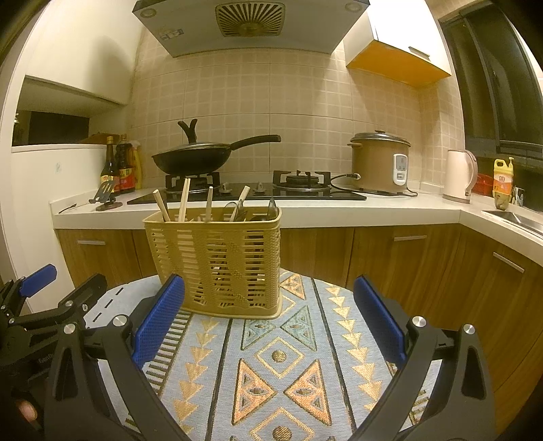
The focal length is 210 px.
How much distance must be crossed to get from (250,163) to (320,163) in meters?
0.35

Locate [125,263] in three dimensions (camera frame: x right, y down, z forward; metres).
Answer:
(-0.421, 0.122, 0.494)

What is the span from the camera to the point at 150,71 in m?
0.81

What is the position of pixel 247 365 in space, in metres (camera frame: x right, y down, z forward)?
(-0.026, 0.162, 0.193)

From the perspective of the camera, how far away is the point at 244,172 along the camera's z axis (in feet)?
3.32

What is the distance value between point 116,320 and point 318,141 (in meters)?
1.07

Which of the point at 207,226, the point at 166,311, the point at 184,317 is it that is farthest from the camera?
the point at 184,317

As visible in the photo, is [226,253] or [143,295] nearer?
[226,253]

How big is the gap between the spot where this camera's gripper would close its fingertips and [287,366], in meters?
0.14

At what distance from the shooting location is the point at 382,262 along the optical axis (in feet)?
1.78

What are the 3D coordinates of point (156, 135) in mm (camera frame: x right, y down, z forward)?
(-604, -455, 921)

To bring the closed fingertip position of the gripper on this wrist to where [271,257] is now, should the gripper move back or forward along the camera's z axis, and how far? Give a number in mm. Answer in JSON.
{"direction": "forward", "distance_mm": 112}

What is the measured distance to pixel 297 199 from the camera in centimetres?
54.8

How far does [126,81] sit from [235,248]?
1.22 m

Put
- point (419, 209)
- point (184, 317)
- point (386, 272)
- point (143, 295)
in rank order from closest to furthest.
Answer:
1. point (184, 317)
2. point (143, 295)
3. point (419, 209)
4. point (386, 272)

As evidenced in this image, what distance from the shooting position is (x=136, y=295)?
30.2cm

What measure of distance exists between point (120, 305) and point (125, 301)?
0.045 ft

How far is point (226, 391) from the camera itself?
6.18 inches

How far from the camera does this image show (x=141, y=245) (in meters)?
0.48

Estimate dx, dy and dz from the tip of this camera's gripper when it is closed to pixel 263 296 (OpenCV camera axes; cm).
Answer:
(-1.0, 6.2, 13.1)

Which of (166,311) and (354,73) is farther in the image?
(354,73)

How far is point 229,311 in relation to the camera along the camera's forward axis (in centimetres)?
26.9

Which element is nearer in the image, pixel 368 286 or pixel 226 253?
pixel 368 286

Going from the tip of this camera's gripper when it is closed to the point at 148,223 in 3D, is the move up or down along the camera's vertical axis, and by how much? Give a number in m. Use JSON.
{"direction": "up", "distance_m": 0.034}

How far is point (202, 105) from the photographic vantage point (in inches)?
35.49

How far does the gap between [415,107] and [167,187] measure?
145.9 centimetres

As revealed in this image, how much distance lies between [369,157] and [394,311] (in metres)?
0.78
